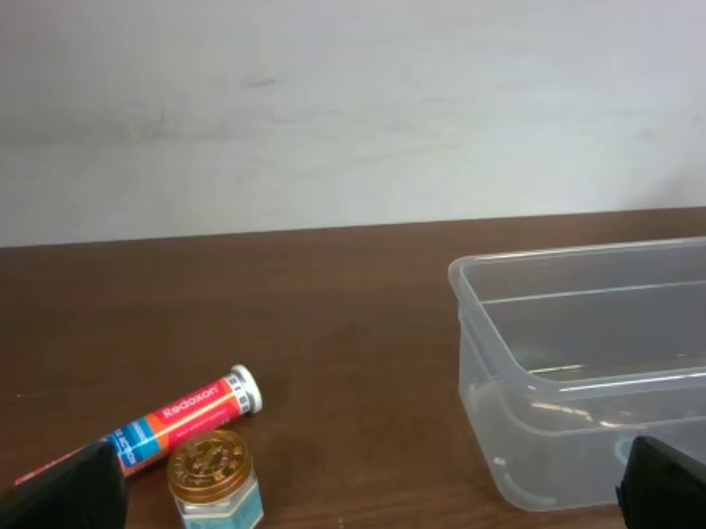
the small gold-lidded jar at pixel (212, 480) relative to the jaws, all three axes please
Use mm. Use a full sentence.
Answer:
To bring the fingertips to the small gold-lidded jar at pixel (212, 480), the gripper must move 78 mm left, 117 mm down and 107 mm forward.
Robot, is the container at pixel (700, 342) under 300 mm from your finger tips?
Answer:
No.
